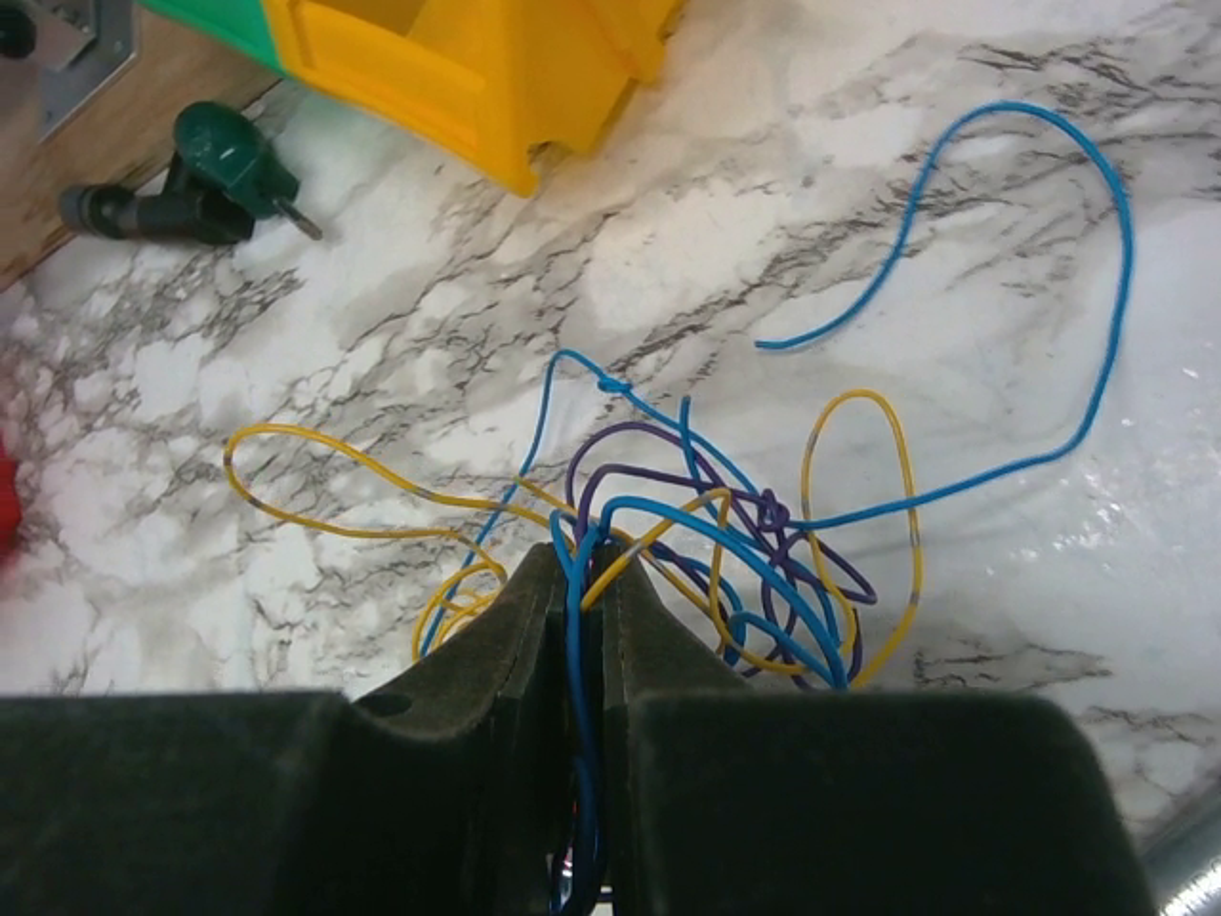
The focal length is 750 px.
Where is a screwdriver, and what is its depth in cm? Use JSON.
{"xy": [222, 147], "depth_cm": 30.9}
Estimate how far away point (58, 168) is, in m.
0.418
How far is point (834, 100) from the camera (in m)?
0.208
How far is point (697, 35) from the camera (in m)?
0.234
